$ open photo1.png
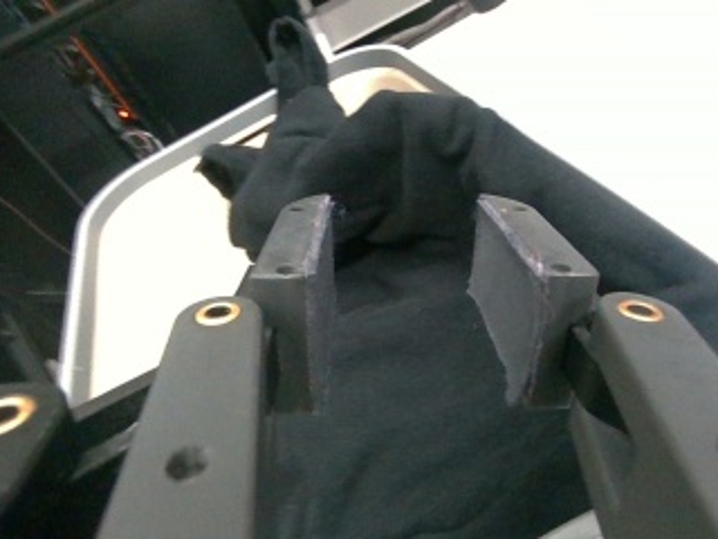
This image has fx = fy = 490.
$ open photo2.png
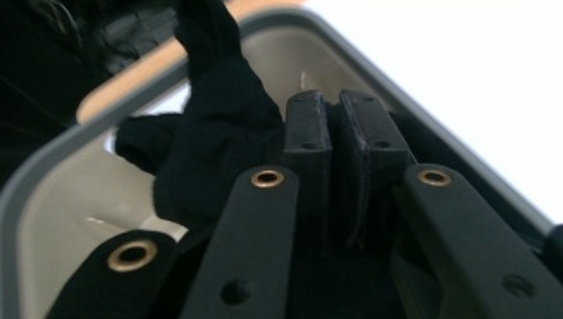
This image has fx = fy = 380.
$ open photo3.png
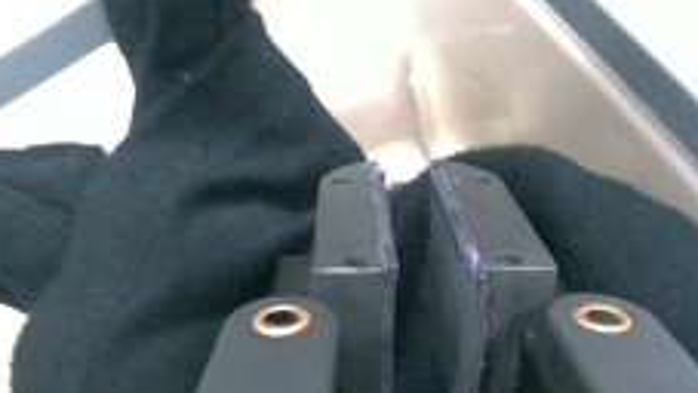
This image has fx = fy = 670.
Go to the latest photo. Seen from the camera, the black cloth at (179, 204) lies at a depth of 11.5 centimetres.
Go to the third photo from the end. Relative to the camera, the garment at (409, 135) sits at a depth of 20.9 centimetres.
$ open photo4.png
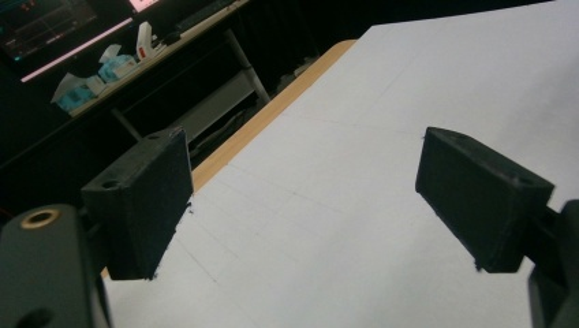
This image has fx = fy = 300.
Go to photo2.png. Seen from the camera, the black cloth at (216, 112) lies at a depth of 18.6 centimetres.
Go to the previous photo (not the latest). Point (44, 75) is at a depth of 13.7 centimetres.
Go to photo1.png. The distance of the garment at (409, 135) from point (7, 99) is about 119.5 centimetres.
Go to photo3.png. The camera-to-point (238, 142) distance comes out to 12.8 centimetres.
